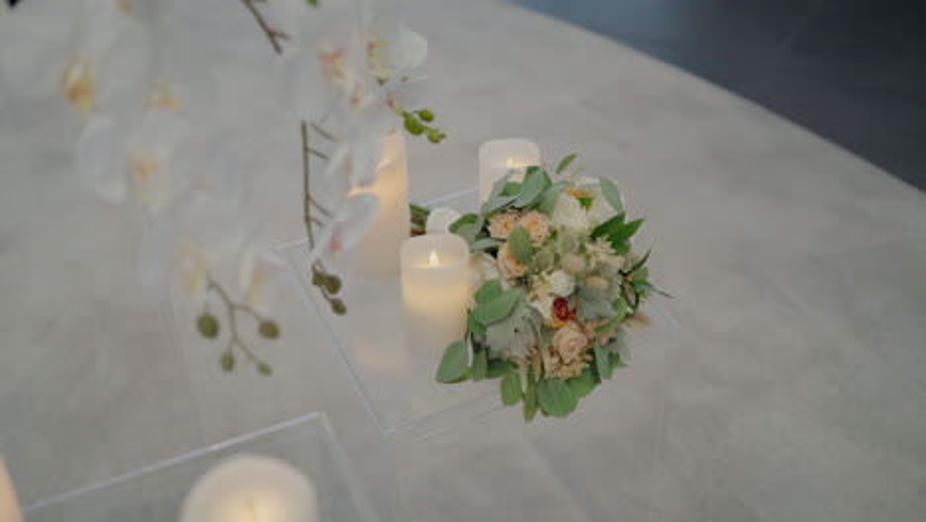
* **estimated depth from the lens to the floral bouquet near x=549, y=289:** 156.9 centimeters
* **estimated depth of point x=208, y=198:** 89.8 centimeters
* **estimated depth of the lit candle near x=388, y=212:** 172.7 centimeters
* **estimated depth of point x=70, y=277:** 217.7 centimeters
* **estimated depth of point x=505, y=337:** 156.6 centimeters
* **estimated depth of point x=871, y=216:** 232.4 centimeters
